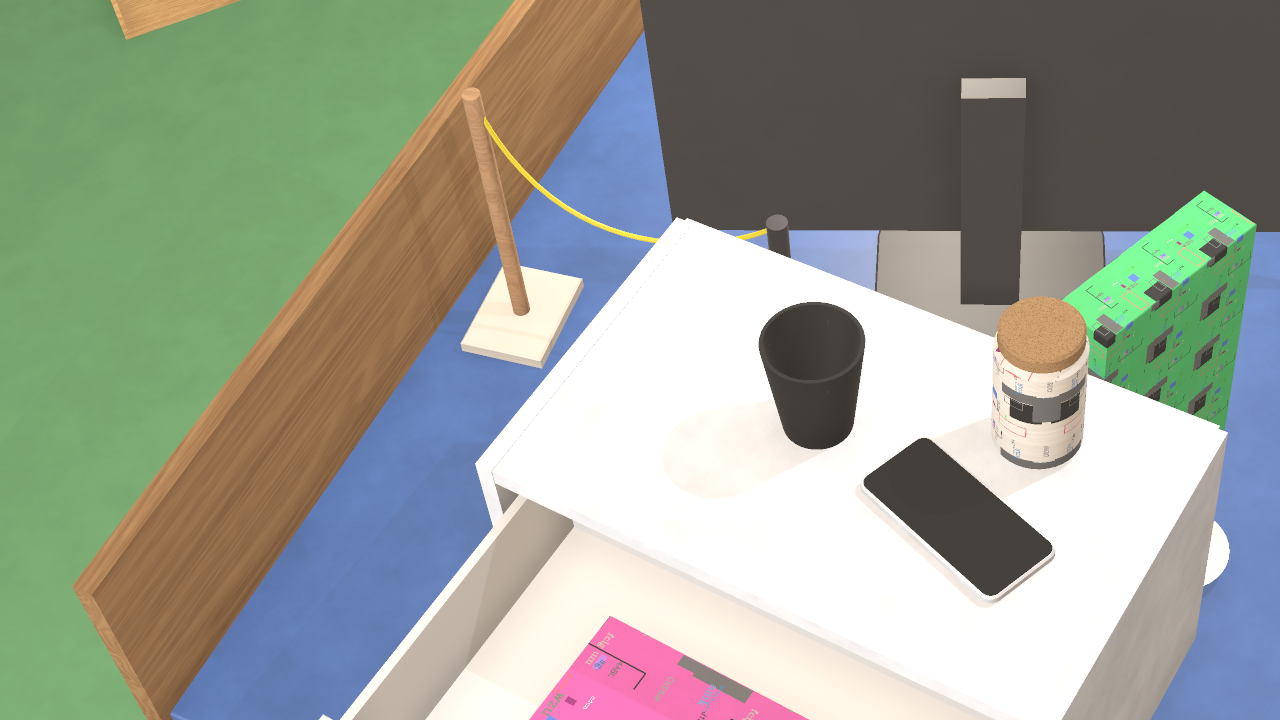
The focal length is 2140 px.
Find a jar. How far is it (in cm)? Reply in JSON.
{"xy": [1039, 382], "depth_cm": 149.5}
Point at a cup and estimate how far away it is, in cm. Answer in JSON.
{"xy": [814, 356], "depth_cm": 161.8}
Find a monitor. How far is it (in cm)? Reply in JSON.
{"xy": [967, 129], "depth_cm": 186.9}
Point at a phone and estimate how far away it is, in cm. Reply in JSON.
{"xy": [958, 519], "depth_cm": 154.9}
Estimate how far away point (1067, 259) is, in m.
2.069
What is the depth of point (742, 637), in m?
1.669
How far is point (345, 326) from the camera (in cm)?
195.1
